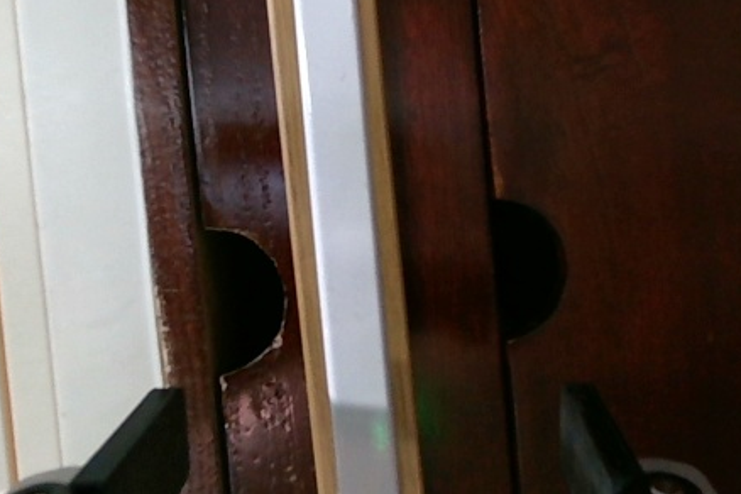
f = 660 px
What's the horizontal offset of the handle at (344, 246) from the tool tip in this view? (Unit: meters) 0.004m left
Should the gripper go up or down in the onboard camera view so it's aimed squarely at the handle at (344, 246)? up
